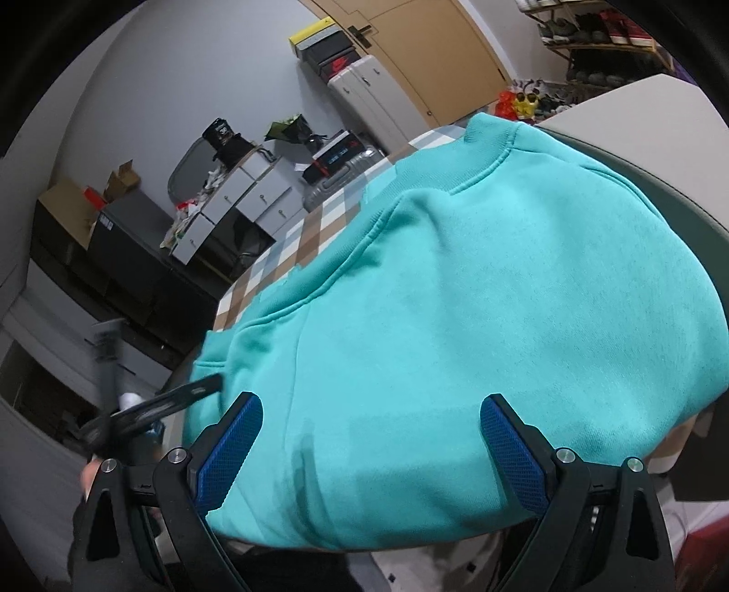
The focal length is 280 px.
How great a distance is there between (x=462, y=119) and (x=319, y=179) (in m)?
1.127

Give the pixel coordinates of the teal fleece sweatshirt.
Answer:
(455,319)

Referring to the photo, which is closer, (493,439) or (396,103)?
(493,439)

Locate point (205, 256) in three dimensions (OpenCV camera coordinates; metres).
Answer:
(-1.178, -0.420, 1.691)

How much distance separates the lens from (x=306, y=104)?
4.468ft

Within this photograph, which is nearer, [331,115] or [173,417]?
[173,417]

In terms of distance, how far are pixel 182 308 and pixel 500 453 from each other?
2316 millimetres

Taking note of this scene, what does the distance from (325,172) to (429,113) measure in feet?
3.177

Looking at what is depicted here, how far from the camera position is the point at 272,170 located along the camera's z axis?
1.302m

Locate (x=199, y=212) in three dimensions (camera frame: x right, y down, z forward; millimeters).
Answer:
(-1032, -615, 1358)

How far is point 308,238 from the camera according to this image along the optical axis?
1.741 ft

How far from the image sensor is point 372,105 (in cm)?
108.8

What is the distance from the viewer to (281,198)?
141.2 centimetres

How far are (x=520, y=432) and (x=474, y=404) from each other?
0.035 m

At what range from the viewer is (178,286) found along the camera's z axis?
166.1 cm

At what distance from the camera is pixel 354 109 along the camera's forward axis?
3.614 ft

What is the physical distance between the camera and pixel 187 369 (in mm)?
2113

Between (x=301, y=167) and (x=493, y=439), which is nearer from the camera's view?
(x=493, y=439)
